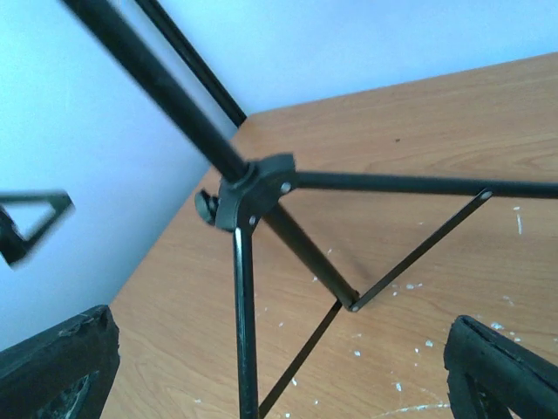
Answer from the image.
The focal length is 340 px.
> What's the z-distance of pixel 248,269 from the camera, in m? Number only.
0.224
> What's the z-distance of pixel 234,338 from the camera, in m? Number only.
0.430
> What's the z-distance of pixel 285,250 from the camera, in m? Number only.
0.480
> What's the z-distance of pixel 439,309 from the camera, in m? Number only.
0.315
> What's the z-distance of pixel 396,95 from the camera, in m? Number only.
0.570
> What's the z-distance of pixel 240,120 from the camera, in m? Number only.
0.917
